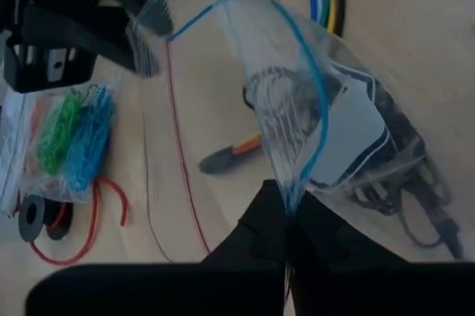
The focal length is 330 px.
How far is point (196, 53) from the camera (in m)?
0.329
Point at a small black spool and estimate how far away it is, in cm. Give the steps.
Pixel: (39, 209)
Edge pixels: (20, 216), (69, 226)
Span in the image = sqrt((69 - 20)^2 + (226 - 216)^2) = 50 px
Actual span ≈ 6.3 cm
Depth = focal length * actual span / span in the image = 330 * 6.3 / 50 = 41.6 cm
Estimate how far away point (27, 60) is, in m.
0.207
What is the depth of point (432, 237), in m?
0.191
